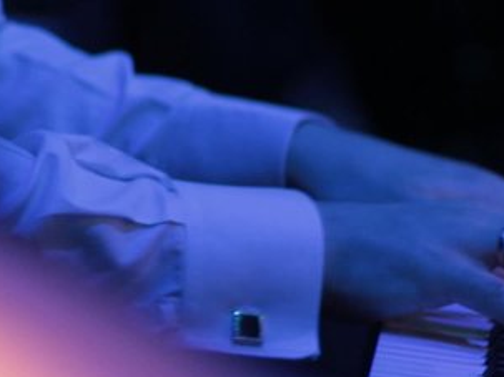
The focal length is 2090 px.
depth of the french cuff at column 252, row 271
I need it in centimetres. around 103.7 centimetres
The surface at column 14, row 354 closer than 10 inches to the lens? no
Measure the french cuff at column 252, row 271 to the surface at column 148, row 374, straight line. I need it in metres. around 0.136 metres
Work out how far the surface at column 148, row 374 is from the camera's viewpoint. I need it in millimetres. around 916 millimetres
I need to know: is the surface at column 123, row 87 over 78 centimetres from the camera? yes
